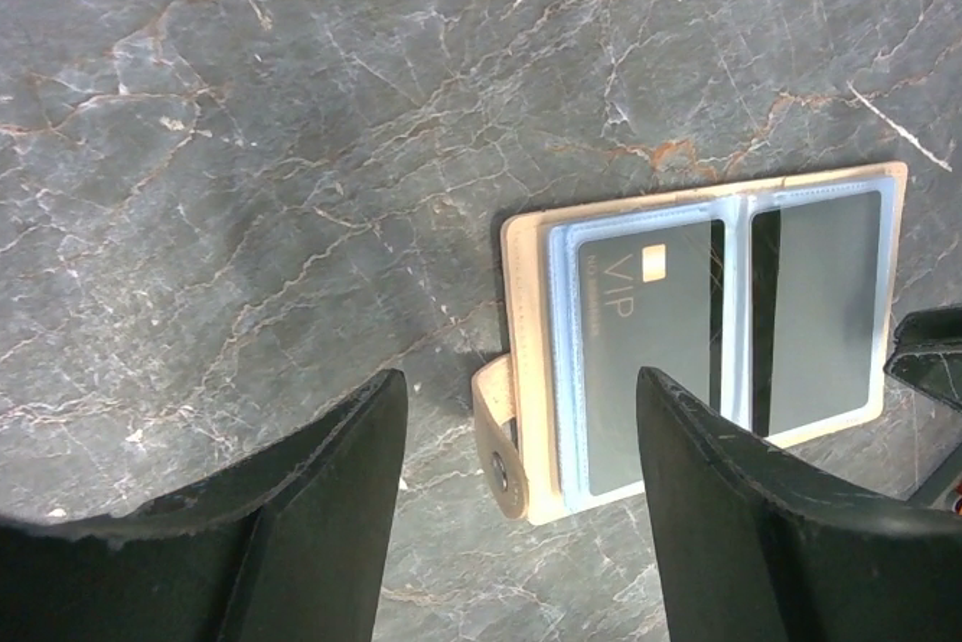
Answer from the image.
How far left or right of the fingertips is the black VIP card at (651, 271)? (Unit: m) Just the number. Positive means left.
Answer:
-0.040
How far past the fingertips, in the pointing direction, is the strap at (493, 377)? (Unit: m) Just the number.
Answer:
0.024
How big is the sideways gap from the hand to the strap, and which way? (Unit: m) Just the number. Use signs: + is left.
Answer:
0.008
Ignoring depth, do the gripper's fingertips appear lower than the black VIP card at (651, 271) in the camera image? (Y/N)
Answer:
Y
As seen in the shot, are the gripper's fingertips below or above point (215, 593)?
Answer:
above
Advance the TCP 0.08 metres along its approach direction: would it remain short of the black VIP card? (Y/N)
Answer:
N
